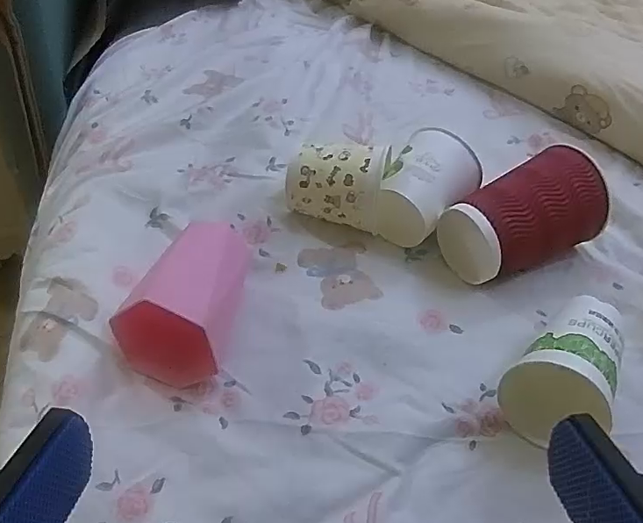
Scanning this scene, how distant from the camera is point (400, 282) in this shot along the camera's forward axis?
0.381m

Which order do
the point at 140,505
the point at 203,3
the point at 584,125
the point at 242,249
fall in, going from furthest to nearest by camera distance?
the point at 203,3
the point at 584,125
the point at 242,249
the point at 140,505

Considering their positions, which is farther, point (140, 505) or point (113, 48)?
point (113, 48)

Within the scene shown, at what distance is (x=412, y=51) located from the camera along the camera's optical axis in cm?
66.2

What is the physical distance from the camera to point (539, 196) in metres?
0.369

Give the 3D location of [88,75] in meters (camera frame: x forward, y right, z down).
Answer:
(0.526, -0.254, -0.202)

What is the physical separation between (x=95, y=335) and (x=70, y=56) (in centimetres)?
35.3

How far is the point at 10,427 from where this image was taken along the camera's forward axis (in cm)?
26.9

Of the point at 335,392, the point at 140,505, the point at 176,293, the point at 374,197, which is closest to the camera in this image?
the point at 140,505

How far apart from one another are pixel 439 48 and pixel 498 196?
34.5 cm

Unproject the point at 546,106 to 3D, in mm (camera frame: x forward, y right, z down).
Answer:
(552, 253, -173)

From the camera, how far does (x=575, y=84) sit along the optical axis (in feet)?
1.691

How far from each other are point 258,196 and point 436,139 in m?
0.147

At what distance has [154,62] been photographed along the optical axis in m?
0.555

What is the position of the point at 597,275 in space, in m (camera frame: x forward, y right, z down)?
(0.401, 0.226, 0.012)

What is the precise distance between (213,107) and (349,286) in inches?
9.73

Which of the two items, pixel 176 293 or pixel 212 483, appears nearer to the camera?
pixel 212 483

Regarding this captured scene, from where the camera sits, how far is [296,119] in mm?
506

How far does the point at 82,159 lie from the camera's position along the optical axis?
429mm

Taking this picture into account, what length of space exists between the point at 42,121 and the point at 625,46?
0.656m

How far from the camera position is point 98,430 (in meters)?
0.269

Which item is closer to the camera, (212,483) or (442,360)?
(212,483)

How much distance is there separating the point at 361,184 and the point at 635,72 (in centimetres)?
37.6
